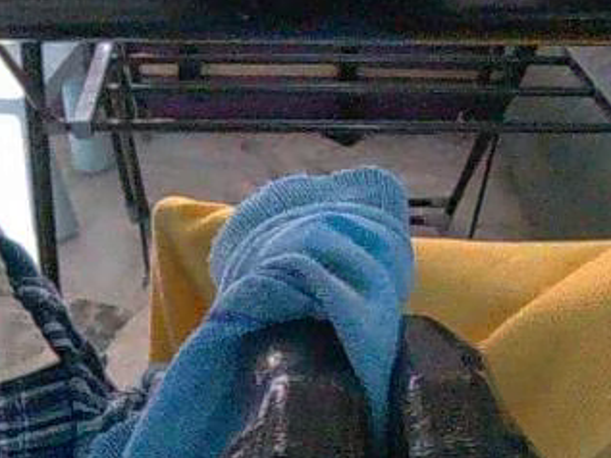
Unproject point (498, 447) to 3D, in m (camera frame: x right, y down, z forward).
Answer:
(0.016, 0.018, 0.064)

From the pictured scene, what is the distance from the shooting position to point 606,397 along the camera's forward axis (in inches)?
4.86

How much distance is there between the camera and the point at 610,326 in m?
0.12

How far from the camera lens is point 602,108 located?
0.74 m

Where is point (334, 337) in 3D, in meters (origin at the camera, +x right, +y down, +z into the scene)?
(0.003, 0.011, 0.081)

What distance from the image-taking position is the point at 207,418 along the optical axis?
89 mm

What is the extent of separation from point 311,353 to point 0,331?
4.61 inches

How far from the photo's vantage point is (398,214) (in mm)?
106

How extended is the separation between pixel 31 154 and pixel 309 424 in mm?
599

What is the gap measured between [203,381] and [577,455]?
0.216ft

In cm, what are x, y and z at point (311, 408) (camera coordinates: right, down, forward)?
(0.1, 1.6, 6.8)

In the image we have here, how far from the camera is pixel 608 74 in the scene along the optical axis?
715mm

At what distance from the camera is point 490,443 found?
6.4 centimetres

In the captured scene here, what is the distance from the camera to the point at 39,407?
0.17m

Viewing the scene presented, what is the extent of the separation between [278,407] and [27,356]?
122 mm

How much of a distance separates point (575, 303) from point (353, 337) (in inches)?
2.51

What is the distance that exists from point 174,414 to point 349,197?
0.04 metres

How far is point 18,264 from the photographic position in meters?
0.18
